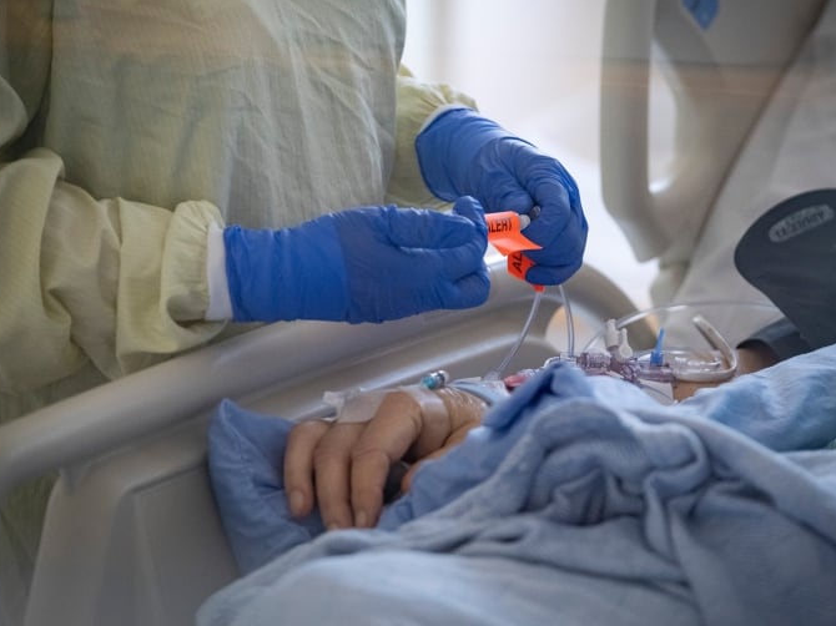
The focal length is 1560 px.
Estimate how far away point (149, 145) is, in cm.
111.3
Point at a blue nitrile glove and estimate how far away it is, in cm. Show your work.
Pixel: (358, 266)
Endpoints: (228, 278), (483, 253)
Size in pixels = √((483 − 228)² + (278 − 253)²) = 256 px
Real size ≈ 17.9 cm
Distance from the camera = focal length × real size ÷ size in pixels = 1560 × 17.9 ÷ 256 = 109.1 cm
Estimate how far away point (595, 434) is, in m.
0.886
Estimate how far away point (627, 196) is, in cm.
161.3
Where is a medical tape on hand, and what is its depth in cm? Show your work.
Pixel: (373, 402)
Endpoints: (323, 402), (439, 397)
Size in pixels = √((439 − 323)² + (402 − 397)²) = 116 px
Real size ≈ 7.9 cm
Distance from the camera = focal length × real size ÷ size in pixels = 1560 × 7.9 ÷ 116 = 106.2 cm
